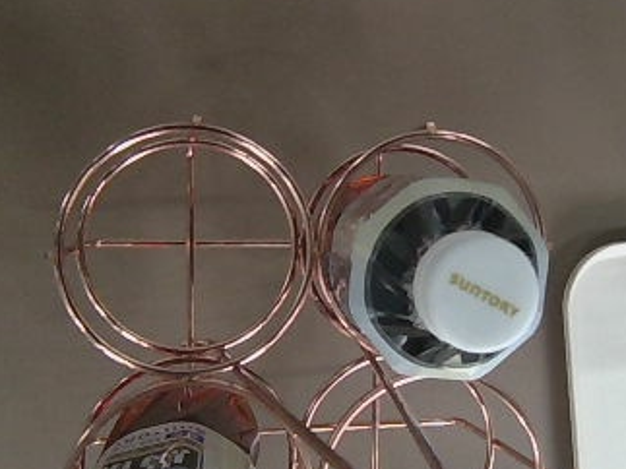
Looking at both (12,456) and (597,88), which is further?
(597,88)

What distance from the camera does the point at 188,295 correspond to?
0.46m

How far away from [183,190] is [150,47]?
0.235ft

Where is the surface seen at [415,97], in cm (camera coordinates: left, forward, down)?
(-5.5, 48.1, -7.3)

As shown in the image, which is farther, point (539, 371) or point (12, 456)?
point (539, 371)

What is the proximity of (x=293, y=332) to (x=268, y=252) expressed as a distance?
1.73 inches

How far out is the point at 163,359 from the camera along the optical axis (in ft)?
1.52

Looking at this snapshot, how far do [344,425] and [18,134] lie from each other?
216 mm

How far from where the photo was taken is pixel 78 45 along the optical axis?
1.480 ft

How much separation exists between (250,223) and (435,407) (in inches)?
5.65

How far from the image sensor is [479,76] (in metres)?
0.49

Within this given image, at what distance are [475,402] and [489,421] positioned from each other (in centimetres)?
1.4

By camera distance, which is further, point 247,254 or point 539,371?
point 539,371

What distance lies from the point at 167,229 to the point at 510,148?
7.45 inches

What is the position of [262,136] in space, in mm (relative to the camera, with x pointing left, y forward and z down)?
(25, 469, -50)

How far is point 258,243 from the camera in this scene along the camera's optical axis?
0.47m

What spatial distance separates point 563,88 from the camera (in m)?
0.49

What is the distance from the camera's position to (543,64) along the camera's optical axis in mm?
493

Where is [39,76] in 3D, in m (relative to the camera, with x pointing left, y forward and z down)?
(0.128, 0.449, -0.075)

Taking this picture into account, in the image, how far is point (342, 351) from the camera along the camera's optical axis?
1.584 feet

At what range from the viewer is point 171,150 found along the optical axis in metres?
0.46
